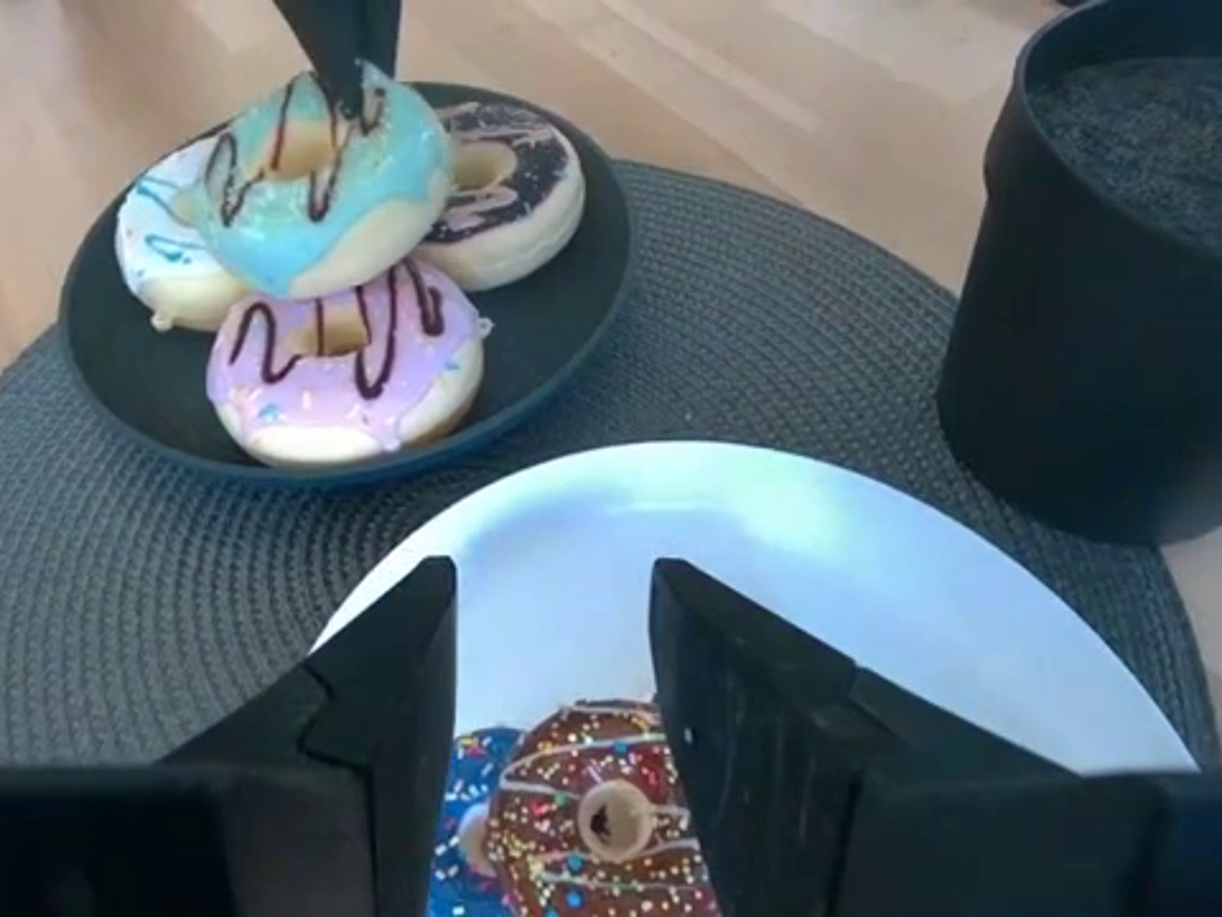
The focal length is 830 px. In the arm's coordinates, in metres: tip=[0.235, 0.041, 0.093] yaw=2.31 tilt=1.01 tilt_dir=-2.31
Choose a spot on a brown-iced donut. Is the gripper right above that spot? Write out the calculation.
Brown-iced donut: pixel (599, 813)
Where the gripper would land: (591, 750)
Error right in the image ≈ 0.001 m
Error up in the image ≈ -0.011 m
Image right, in the arm's axes = (cos(yaw), sin(yaw)) = (cos(2.31), sin(2.31)) = (-0.674, 0.739)
Image up, in the arm's axes = (-sin(yaw), cos(yaw)) = (-0.739, -0.674)
Move = error right · image right + error up · image up = 0.001 · (-0.674, 0.739) + (-0.011) · (-0.739, -0.674) = (0.007, 0.008) m
Goal = tip + move = (0.235, 0.041) + (0.007, 0.008) = (0.242, 0.049) m
Length of the move = √(0.007² + 0.008²) = 0.011 m
Lined up (within 0.02 m)? 0.011 < 0.02, so yes
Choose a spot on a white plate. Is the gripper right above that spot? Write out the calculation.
White plate: pixel (874, 551)
Where the gripper would land: (591, 750)
Error right in the image ≈ 0.077 m
Error up in the image ≈ 0.059 m
Image right, in the arm's axes = (cos(yaw), sin(yaw)) = (cos(2.31), sin(2.31)) = (-0.674, 0.739)
Image up, in the arm's axes = (-sin(yaw), cos(yaw)) = (-0.739, -0.674)
Move = error right · image right + error up · image up = 0.077 · (-0.674, 0.739) + 0.059 · (-0.739, -0.674) = (-0.095, 0.017) m
Goal = tip + move = (0.235, 0.041) + (-0.095, 0.017) = (0.140, 0.058) m
Length of the move = √((-0.095)² + 0.017²) = 0.097 m
Lined up (within 0.02 m)? 0.097 ≥ 0.02, so no
